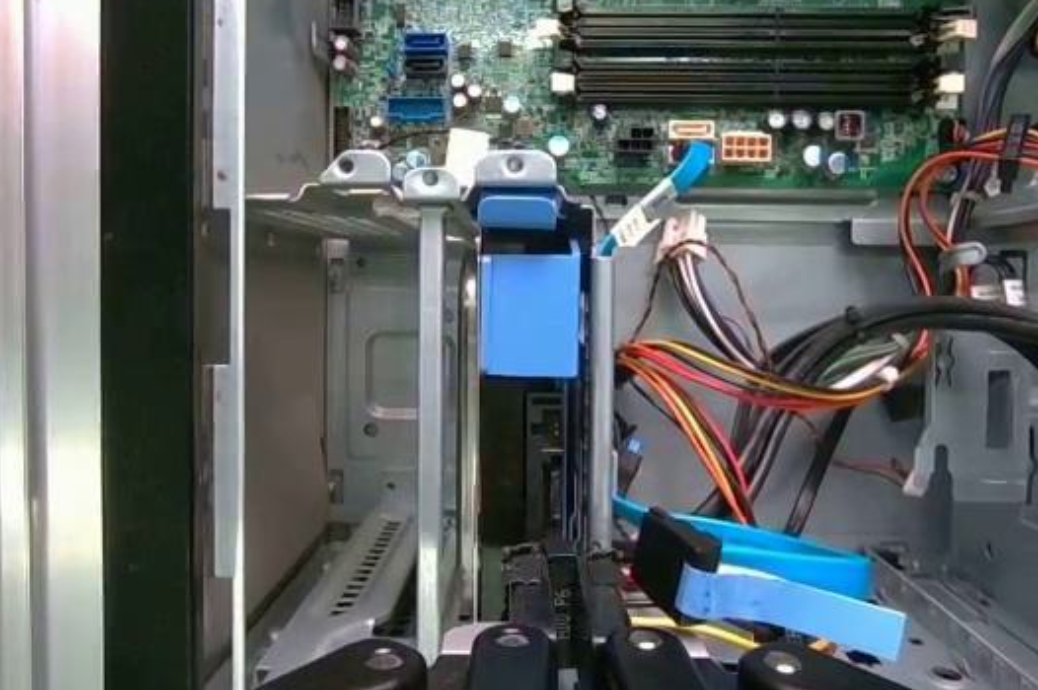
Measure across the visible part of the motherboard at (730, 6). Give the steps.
Physical size ≈ 24.6 cm
Edges: (332, 6), (962, 6)
Size in the image = 962 - 332 = 630 px
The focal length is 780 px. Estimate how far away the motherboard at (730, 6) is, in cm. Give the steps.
Distance from the camera = focal length · physical size / size in the image = 780 · 24.6 / 630 = 30.5 cm
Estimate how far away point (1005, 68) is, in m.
0.292
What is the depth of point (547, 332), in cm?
16.9
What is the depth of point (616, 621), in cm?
12.5
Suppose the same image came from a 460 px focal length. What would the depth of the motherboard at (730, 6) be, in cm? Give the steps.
Distance from the camera = focal length · physical size / size in the image = 460 · 24.6 / 630 = 18.0 cm
